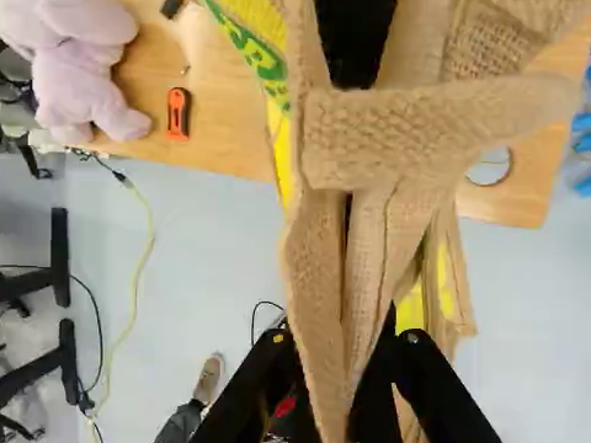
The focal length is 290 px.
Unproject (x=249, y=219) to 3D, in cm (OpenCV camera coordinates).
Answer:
(-21.2, -1.2, 145.5)

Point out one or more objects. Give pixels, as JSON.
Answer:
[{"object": "open bag", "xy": [363, 138]}]

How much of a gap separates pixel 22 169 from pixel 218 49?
196.3 cm

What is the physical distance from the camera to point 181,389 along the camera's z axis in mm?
1763

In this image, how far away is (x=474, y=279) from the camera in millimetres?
1110

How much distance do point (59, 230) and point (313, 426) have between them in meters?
2.214

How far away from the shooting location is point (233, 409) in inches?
4.01

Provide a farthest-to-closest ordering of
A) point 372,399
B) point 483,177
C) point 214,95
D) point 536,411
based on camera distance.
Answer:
1. point 536,411
2. point 214,95
3. point 483,177
4. point 372,399

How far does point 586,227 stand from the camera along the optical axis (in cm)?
94.0

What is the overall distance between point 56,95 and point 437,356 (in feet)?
2.401

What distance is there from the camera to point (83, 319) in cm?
194.5

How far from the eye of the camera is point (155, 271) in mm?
1694

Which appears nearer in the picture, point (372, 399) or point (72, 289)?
point (372, 399)

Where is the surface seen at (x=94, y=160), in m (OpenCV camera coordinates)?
(-1.051, -0.327, 1.723)

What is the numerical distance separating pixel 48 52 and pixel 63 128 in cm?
13.3

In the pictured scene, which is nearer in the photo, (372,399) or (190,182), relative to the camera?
(372,399)

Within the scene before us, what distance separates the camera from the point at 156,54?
0.632 meters

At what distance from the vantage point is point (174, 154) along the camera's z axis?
65.8 cm
